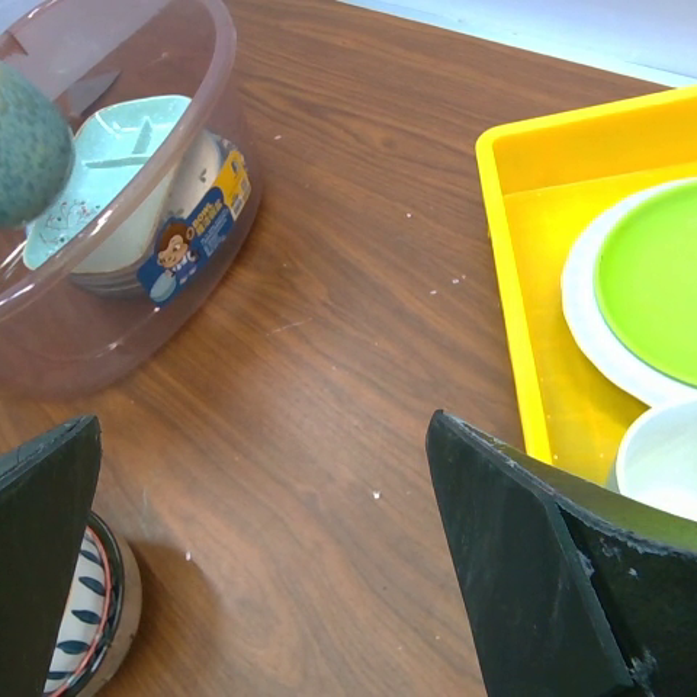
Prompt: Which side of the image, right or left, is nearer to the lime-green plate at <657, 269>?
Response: Right.

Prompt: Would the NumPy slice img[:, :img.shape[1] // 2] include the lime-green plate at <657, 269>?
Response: No.

